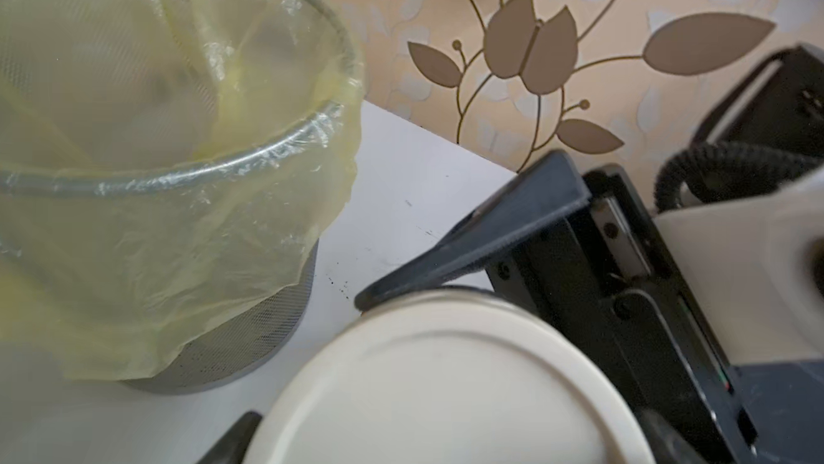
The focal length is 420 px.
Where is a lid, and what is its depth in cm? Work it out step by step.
Position in the image: (449, 444)
Endpoints: (257, 430), (639, 430)
Size in the image = 639 - 257 = 382 px
Real size ≈ 7.2 cm
Distance from the camera = focal length * real size / size in the image = 420 * 7.2 / 382 = 7.9 cm
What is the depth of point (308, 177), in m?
0.25
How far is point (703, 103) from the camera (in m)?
0.61
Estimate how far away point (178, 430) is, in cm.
36.1
